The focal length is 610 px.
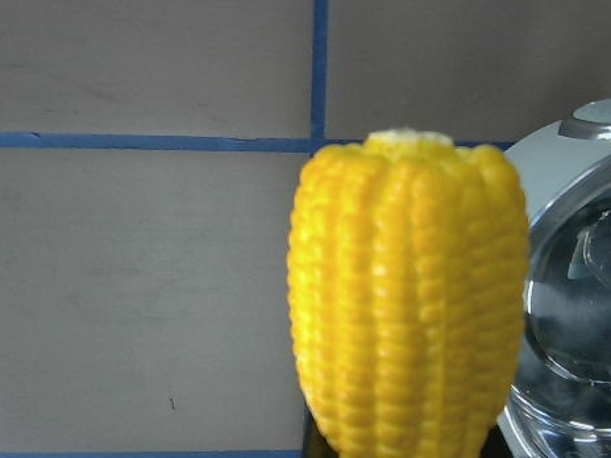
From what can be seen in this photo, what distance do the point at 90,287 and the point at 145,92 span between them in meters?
0.144

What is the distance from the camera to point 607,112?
37.4 centimetres

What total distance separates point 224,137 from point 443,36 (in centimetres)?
16.4

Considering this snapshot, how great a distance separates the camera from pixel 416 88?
1.351 feet

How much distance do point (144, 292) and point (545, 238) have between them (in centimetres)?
27.7

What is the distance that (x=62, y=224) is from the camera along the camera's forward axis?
1.431 feet

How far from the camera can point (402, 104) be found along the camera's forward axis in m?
0.414

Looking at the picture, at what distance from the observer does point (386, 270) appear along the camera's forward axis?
0.112 m

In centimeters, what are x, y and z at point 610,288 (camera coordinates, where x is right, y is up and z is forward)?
(21.0, -4.2, 40.8)

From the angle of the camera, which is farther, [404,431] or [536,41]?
[536,41]

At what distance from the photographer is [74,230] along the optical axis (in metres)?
0.437

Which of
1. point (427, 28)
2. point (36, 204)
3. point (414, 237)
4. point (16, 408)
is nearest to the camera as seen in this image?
point (414, 237)

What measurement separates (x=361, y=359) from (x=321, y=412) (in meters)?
0.017

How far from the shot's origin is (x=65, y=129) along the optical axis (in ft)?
1.384

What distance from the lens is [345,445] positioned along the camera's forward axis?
0.405ft

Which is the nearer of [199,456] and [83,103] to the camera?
[83,103]

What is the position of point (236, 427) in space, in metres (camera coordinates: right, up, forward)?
(-0.052, -0.149, 0.468)

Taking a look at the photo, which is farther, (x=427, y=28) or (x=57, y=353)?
(x=57, y=353)

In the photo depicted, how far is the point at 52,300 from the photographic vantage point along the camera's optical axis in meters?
0.448

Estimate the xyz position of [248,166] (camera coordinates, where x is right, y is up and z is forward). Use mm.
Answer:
(-39, 43, 425)

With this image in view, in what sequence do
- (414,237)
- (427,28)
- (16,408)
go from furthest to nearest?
(16,408)
(427,28)
(414,237)

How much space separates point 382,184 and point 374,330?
0.028 m

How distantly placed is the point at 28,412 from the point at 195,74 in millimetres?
277
